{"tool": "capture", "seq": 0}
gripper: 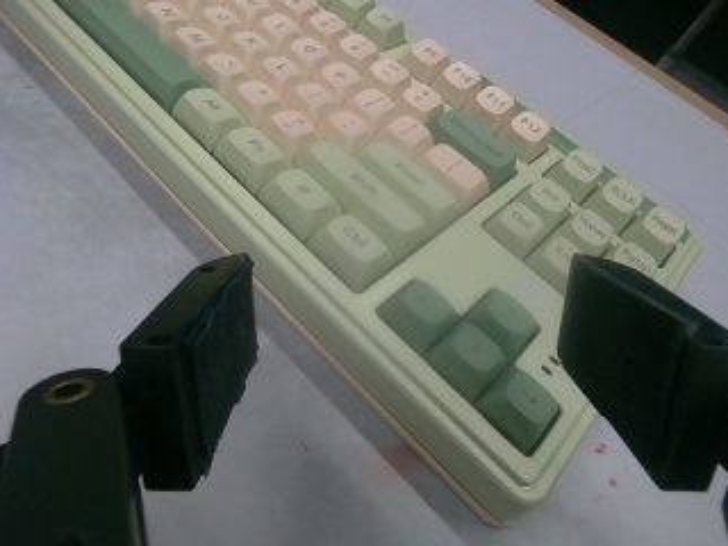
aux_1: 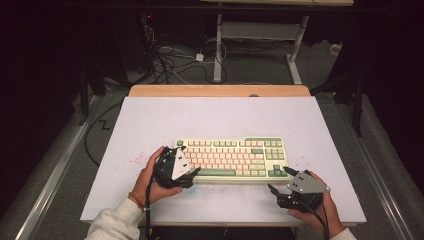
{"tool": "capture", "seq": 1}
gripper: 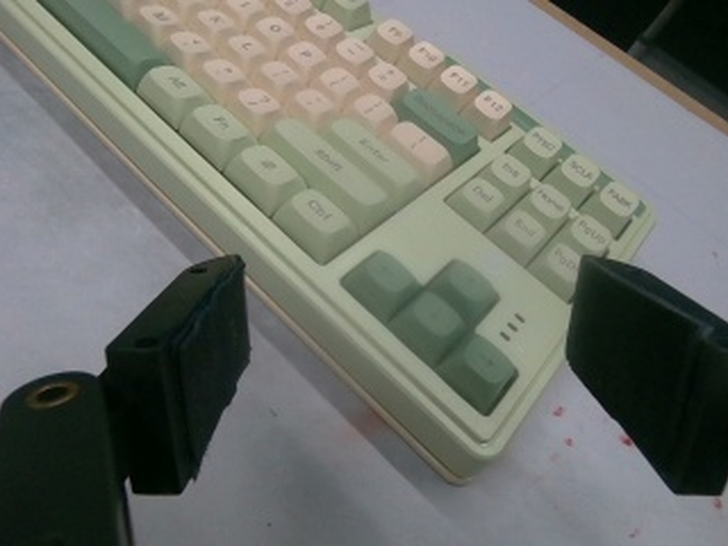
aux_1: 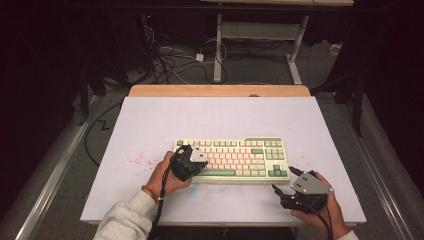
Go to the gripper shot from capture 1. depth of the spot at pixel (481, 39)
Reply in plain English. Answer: Approximately 340 mm.
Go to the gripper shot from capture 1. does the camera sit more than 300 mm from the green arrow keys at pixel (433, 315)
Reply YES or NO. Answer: NO
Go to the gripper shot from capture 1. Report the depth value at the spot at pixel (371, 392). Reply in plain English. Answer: Close to 147 mm.
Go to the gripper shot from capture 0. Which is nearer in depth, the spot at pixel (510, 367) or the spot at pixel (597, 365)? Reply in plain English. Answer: The spot at pixel (597, 365) is in front.
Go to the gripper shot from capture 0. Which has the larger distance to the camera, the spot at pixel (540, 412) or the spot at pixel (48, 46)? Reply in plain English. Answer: The spot at pixel (48, 46) is further away.
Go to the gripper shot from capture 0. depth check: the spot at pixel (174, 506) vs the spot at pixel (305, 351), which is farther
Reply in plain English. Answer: The spot at pixel (305, 351), it's more distant.
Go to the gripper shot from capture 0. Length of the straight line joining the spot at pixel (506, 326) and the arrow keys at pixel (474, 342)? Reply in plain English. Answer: That's roughly 13 mm.
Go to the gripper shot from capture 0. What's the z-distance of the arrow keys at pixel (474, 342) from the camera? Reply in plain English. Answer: I'd say 139 mm.
